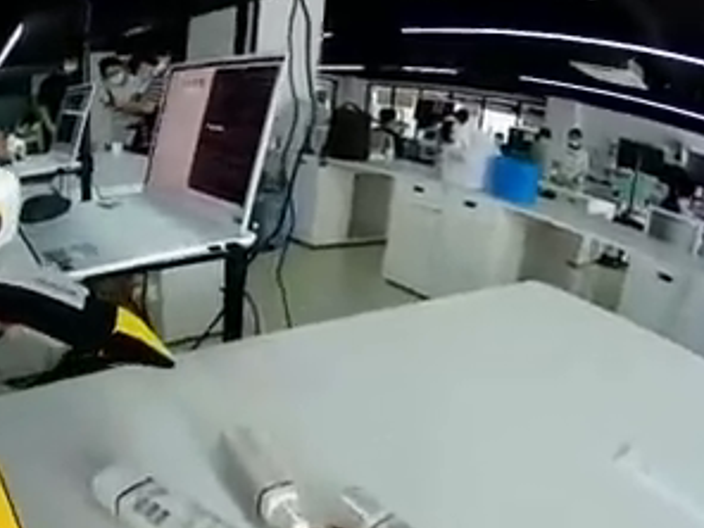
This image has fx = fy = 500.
Find the real distance, not the image one, between point column 574, row 398 and point column 562, row 179. Report lengths in centimeters.
~509.8 centimetres
So which is further, point column 574, row 398 or point column 562, row 179?
point column 562, row 179
what is distance of point column 426, row 110 to the camera
Report lengths in centimeters.
~520.1 centimetres
What's the camera's distance to point column 86, row 346 in centimeters?
~26.3 centimetres
